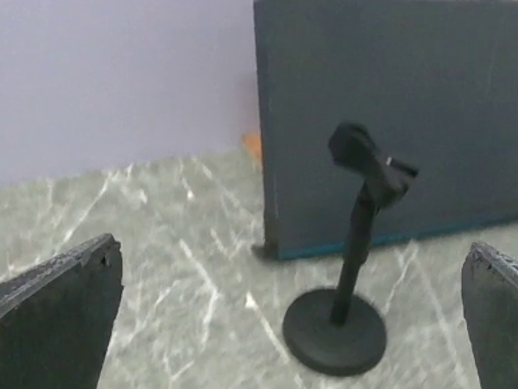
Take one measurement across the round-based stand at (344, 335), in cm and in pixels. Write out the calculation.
Actual size ≈ 10.7 cm
Opposite edges: (283, 319), (385, 347)
Apparent size = √((385 - 283)² + (347 - 319)²) = 106 px
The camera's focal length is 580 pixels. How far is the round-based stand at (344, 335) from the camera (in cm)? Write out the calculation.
Depth = focal length · actual size / apparent size = 580 · 10.7 / 106 = 58.5 cm
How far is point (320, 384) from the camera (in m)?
0.558
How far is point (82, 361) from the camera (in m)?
0.124
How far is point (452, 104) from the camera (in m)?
0.724
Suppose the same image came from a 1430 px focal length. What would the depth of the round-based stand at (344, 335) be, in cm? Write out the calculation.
Depth = focal length · actual size / apparent size = 1430 · 10.7 / 106 = 144.3 cm
